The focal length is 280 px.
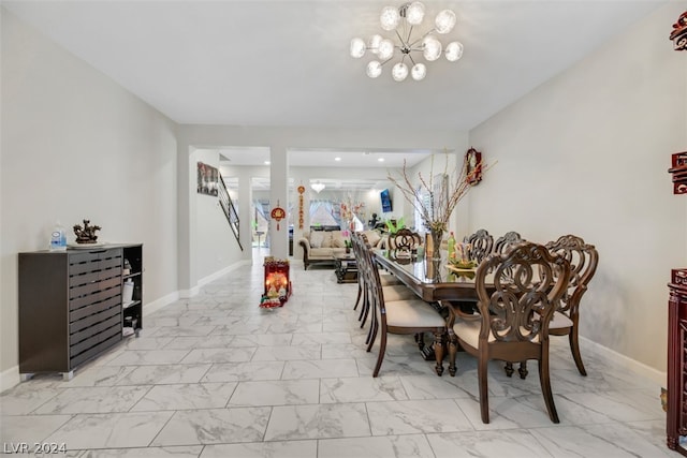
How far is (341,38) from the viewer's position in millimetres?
2291

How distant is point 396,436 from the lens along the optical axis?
151 cm

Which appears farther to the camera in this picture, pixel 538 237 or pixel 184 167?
pixel 184 167

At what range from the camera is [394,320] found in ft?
6.80

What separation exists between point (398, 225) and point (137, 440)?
4.39 metres

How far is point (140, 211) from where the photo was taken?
3426 mm

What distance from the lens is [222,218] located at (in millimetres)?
6262

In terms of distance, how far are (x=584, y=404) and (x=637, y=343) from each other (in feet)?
2.81

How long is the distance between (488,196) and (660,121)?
2.18 meters

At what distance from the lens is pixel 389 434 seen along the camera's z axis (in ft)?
4.97

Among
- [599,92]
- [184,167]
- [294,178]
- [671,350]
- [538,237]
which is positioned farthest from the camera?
[294,178]

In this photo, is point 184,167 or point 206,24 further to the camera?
point 184,167

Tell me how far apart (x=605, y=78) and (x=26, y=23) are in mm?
4560

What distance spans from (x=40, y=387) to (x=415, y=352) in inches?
109

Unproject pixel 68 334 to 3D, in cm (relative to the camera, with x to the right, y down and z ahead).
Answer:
(-196, 75, 203)

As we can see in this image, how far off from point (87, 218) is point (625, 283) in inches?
183

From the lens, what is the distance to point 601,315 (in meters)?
2.46

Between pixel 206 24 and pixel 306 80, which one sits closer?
pixel 206 24

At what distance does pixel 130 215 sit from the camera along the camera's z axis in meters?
3.26

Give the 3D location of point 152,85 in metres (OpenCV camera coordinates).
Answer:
(-2.07, -1.56, 3.09)

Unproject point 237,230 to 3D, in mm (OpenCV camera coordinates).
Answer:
(-2902, 29, 7801)

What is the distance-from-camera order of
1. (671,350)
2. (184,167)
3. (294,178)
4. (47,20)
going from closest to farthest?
(671,350) < (47,20) < (184,167) < (294,178)

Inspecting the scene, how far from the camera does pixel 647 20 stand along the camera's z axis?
2.08m
